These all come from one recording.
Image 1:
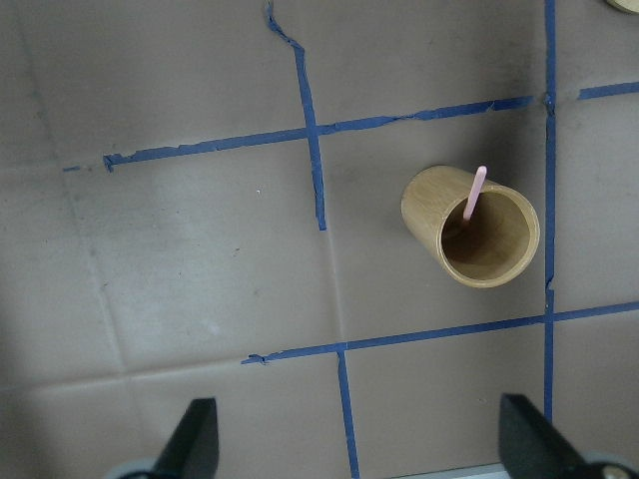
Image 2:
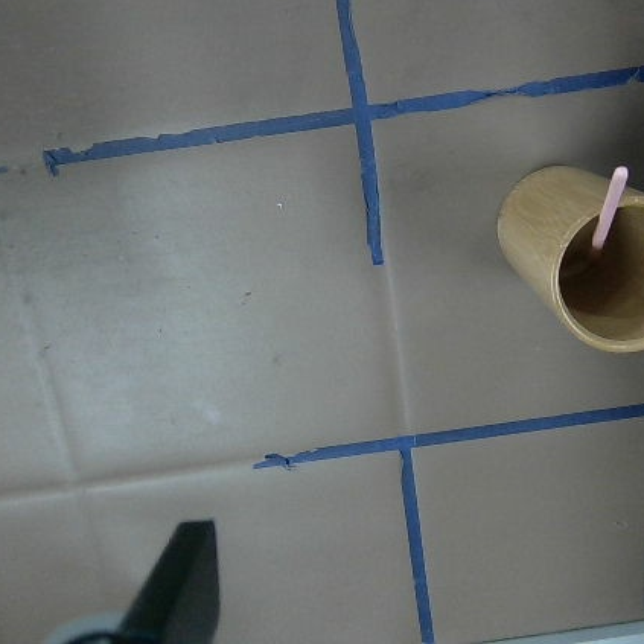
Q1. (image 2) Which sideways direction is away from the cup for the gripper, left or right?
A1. left

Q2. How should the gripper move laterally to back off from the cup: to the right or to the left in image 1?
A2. left

